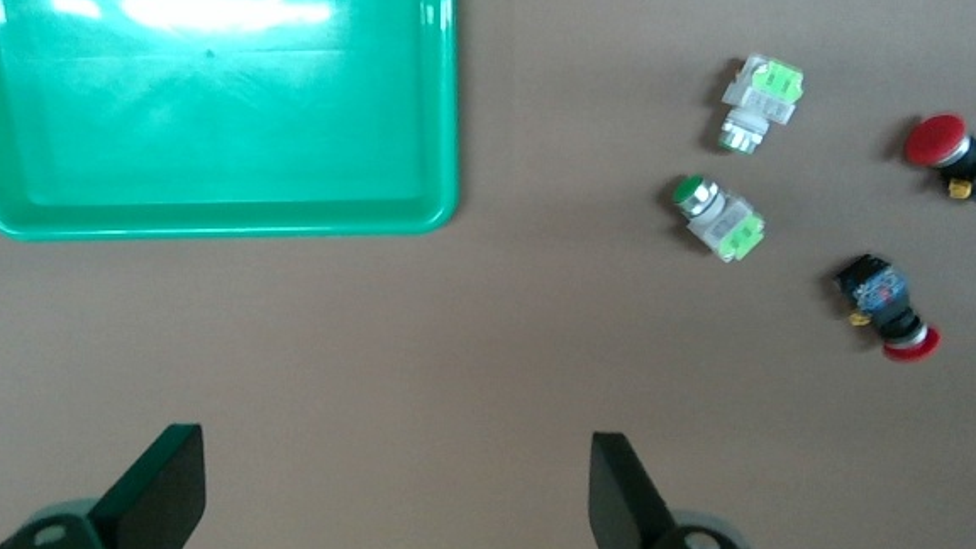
| the green tray @ (444,27) along-axis offset from the gripper tips | 0.28 metres |
